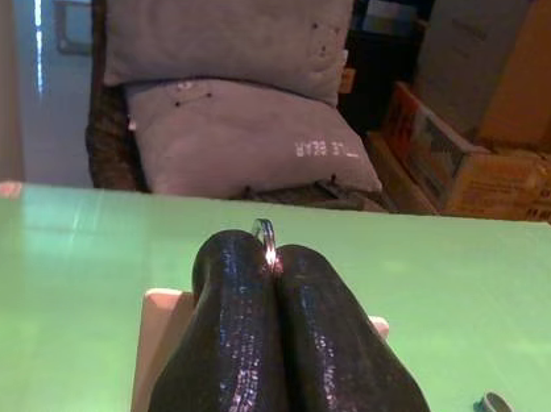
Query: Is the surface at (x=201, y=1) nearer the camera than the surface at (x=226, y=337) is?
Result: no
Query: between the surface at (x=262, y=24) and the surface at (x=295, y=275) which is further from camera
Result: the surface at (x=262, y=24)
Query: Length of the straight line joining the surface at (x=262, y=24) and the surface at (x=5, y=361)?
Result: about 65.1 cm
Query: Between the surface at (x=5, y=361) and the surface at (x=467, y=332), what's closest to the camera?
Result: the surface at (x=5, y=361)
Query: Check whether the distance from the camera to the surface at (x=236, y=323) is below 4 cm.
Result: no
Query: Compute the norm of the vector from the surface at (x=467, y=332) to the surface at (x=236, y=323).
Result: about 42.2 cm
